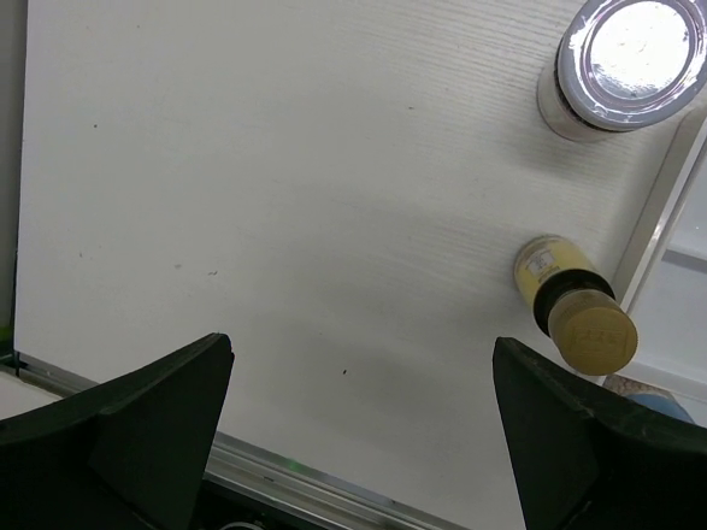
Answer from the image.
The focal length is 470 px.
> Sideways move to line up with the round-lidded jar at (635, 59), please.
The TCP must translate sideways to align with the round-lidded jar at (635, 59), by 11.4 centimetres to the right.
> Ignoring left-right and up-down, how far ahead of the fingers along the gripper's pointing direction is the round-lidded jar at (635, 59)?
Along the gripper's pointing direction, the round-lidded jar at (635, 59) lies ahead of the fingertips by 12.1 centimetres.
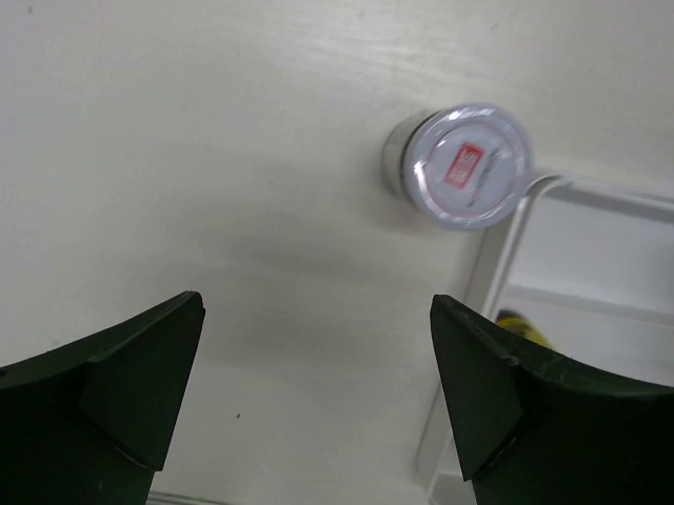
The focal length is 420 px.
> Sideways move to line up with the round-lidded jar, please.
The TCP must translate sideways to align with the round-lidded jar, by 6.8 centimetres to the right.
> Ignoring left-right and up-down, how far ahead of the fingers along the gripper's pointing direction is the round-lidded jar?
Along the gripper's pointing direction, the round-lidded jar lies ahead of the fingertips by 8.0 centimetres.
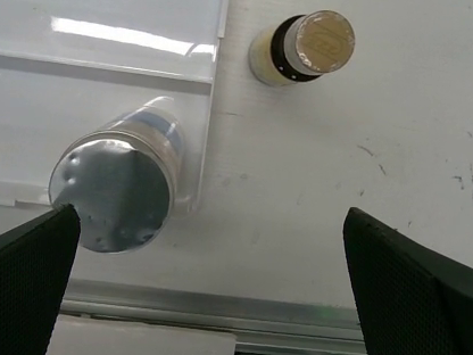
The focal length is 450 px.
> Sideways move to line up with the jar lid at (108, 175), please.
The TCP must translate sideways to align with the jar lid at (108, 175), by 4.9 centimetres to the left.
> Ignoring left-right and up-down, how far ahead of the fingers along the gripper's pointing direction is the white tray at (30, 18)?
Along the gripper's pointing direction, the white tray lies ahead of the fingertips by 21.0 centimetres.
